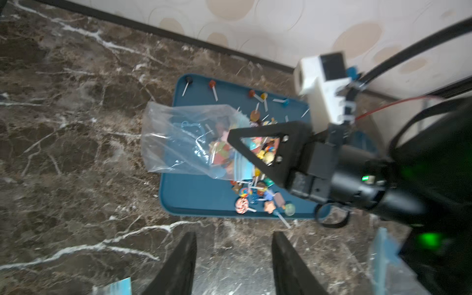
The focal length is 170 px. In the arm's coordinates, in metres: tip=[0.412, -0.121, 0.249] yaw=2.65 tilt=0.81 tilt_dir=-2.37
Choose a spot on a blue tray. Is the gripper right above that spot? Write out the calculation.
Blue tray: pixel (190, 195)
Going straight down, the gripper lands at: (196, 213)
Error right in the picture ~ -0.011 m
Error up in the picture ~ 0.031 m
Picture right, in the arm's axes = (cos(yaw), sin(yaw)) = (cos(2.65), sin(2.65)) = (-0.882, 0.472)
Picture up, in the arm's axes = (-sin(yaw), cos(yaw)) = (-0.472, -0.882)
Move = error right * picture right + error up * picture up = -0.011 * (-0.882, 0.472) + 0.031 * (-0.472, -0.882) = (-0.005, -0.033) m
Goal = tip + move = (0.412, -0.121) + (-0.005, -0.033) = (0.407, -0.154) m
Distance to move = sqrt((-0.005)**2 + (-0.033)**2) = 0.033 m
Lined up (within 0.02 m)? 0.033 >= 0.02, so no
